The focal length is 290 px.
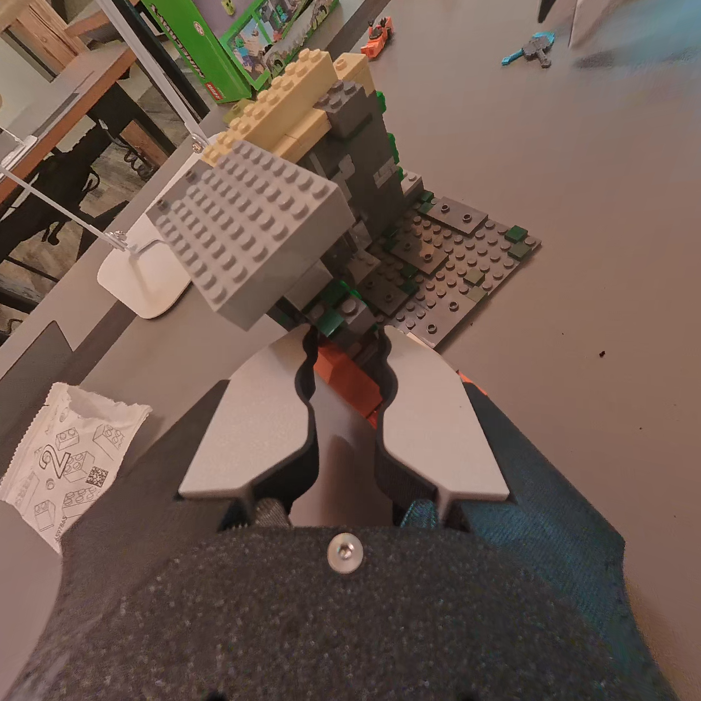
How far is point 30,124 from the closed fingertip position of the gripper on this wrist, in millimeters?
1799

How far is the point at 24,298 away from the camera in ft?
4.541

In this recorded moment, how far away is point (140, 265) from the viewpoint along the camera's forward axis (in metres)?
0.299

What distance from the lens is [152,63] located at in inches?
9.89

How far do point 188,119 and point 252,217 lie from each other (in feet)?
1.010

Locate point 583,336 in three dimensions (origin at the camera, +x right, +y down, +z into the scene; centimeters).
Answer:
(10.3, -0.6, 13.0)

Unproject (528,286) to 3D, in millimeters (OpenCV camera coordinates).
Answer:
(90, -32, 148)

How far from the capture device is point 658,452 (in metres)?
0.107

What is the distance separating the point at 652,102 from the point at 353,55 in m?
0.169

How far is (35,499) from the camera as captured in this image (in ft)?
0.638

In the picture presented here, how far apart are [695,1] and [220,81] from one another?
428mm

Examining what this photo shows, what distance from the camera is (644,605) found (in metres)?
0.094

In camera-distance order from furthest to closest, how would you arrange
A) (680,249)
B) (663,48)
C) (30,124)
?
(30,124) → (663,48) → (680,249)

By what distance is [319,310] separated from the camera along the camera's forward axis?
0.111 meters

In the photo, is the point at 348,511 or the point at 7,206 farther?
the point at 7,206

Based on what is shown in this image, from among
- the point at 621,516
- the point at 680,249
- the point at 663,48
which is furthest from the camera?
the point at 663,48

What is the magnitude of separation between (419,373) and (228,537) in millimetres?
68

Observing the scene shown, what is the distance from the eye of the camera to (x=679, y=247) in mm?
130

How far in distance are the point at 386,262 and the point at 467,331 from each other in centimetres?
6.6

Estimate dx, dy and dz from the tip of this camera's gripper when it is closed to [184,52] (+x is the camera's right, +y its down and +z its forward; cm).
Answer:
(-19.6, -34.6, 20.7)

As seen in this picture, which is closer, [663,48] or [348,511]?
[348,511]

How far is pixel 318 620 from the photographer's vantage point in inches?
1.65

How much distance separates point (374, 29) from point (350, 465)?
40.0 cm

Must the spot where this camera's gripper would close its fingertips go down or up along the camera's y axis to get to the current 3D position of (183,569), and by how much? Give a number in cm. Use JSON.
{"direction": "down", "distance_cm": 4.4}

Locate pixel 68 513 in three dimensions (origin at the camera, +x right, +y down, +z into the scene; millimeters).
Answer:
(-182, 105, 190)

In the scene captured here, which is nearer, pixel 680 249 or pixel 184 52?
pixel 680 249

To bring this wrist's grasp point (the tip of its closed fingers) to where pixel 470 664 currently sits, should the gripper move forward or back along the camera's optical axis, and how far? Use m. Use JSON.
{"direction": "back", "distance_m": 0.105}
